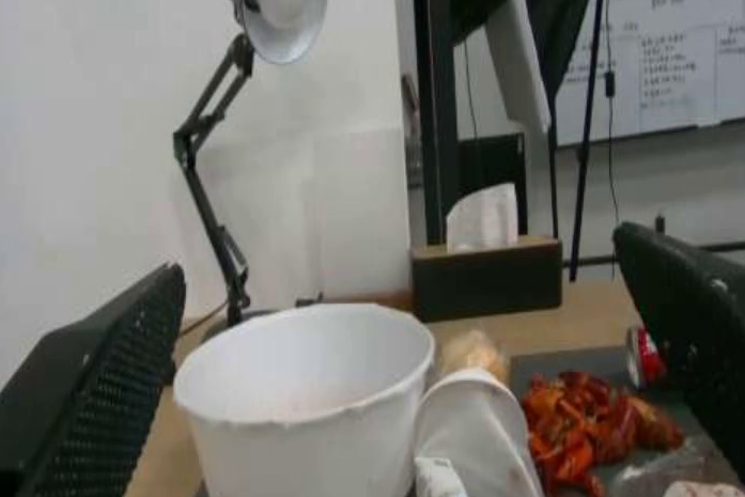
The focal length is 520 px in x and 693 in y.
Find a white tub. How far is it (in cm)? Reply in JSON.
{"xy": [300, 398], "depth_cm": 54.7}
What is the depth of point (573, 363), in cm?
60.7
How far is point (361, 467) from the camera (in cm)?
37.8
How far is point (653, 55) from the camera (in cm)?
252.5
